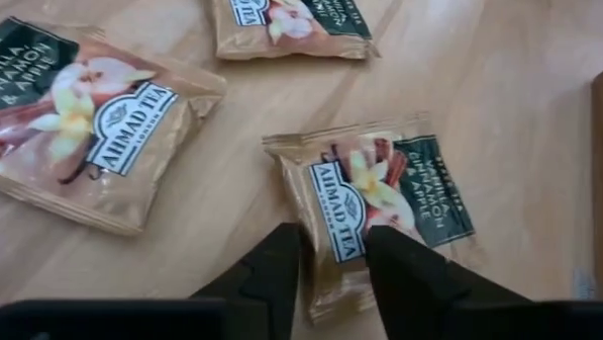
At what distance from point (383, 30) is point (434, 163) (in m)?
0.078

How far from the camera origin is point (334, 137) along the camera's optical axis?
0.396 feet

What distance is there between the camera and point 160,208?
0.103m

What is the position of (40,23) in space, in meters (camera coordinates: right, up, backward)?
(-0.089, 0.050, -0.112)

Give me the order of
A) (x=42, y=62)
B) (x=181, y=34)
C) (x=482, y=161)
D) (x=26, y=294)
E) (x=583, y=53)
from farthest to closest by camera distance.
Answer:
(x=583, y=53), (x=482, y=161), (x=181, y=34), (x=42, y=62), (x=26, y=294)

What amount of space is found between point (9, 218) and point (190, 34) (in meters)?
0.088

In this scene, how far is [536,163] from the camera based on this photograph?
0.537 feet

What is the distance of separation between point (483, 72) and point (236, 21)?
0.443 feet

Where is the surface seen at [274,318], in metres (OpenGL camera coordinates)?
(-0.005, -0.029, -0.062)

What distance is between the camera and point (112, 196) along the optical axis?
0.095 metres

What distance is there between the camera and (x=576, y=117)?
0.618 ft

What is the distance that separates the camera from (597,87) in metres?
0.199

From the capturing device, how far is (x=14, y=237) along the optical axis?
8.9 cm

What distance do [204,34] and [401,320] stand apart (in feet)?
0.412

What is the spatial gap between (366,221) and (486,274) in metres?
0.060

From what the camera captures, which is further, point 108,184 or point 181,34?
point 181,34

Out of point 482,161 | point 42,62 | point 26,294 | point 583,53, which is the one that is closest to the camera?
point 26,294

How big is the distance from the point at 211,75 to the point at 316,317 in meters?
0.089

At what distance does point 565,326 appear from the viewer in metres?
0.036

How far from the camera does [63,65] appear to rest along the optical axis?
0.106 meters

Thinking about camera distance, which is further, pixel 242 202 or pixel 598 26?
pixel 598 26

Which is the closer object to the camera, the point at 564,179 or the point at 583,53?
the point at 564,179

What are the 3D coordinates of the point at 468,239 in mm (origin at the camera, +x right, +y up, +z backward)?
(66, -28, -129)
